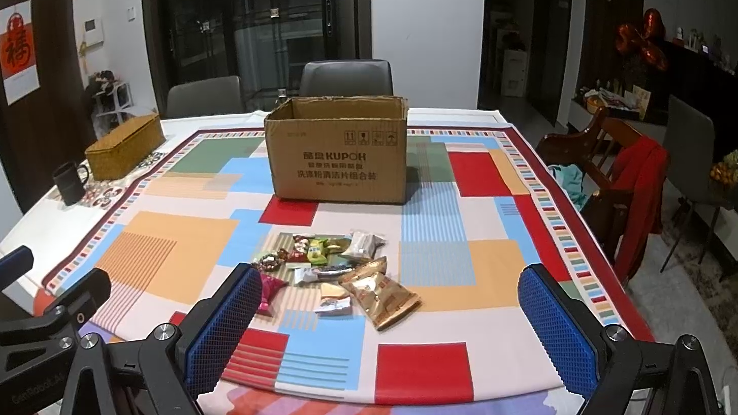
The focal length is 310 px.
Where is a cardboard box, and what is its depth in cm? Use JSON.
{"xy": [330, 149], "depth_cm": 48.4}
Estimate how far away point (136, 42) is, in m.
1.495
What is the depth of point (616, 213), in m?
0.619
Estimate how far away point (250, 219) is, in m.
0.495
